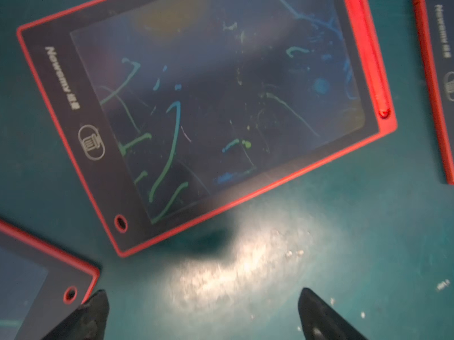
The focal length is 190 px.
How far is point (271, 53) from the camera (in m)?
0.130
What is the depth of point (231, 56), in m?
0.127
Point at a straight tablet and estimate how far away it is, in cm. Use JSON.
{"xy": [204, 99], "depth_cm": 12.8}
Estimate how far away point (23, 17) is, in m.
0.113
